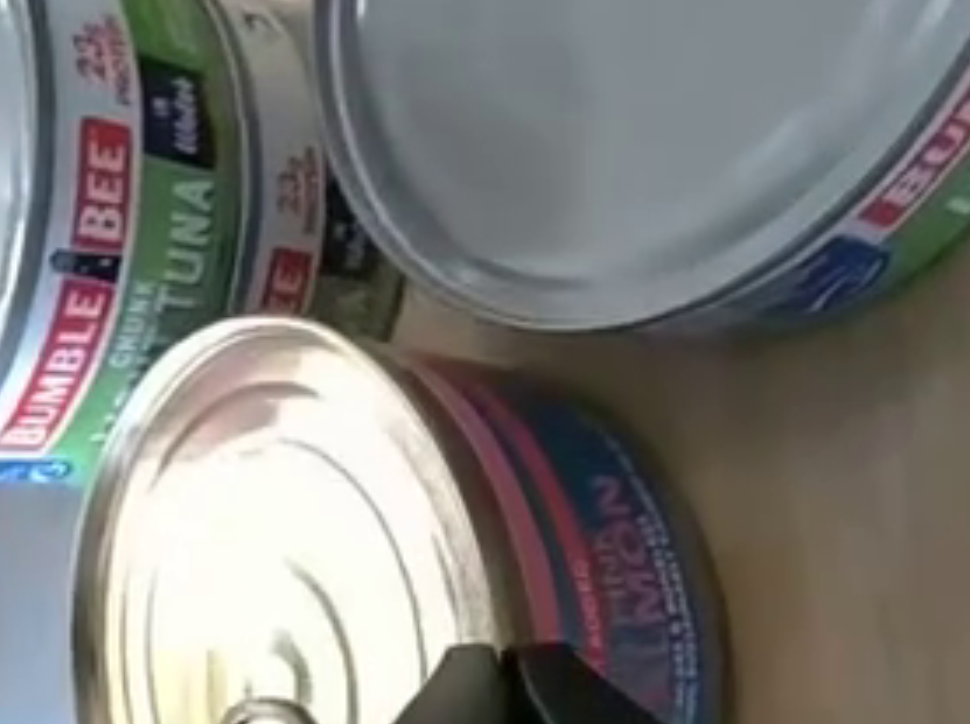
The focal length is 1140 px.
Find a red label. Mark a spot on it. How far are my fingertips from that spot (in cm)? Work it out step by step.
Where the fingertips would meet: at (515, 705), depth ≈ 11.0 cm
Red label: at (103, 152), depth ≈ 13.7 cm
Ahead = object depth - fingertip depth = 13.7 - 11.0 = 2.7 cm
Right of the fingertips ≈ -4.7 cm
Down from the fingertips ≈ -6.2 cm
Distance = √(ahead² + right² + down²) = √(2.7² + (-4.7)² + (-6.2)²) = 8.2 cm
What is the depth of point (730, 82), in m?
0.106
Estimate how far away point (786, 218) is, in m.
0.105
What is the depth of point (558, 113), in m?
0.119
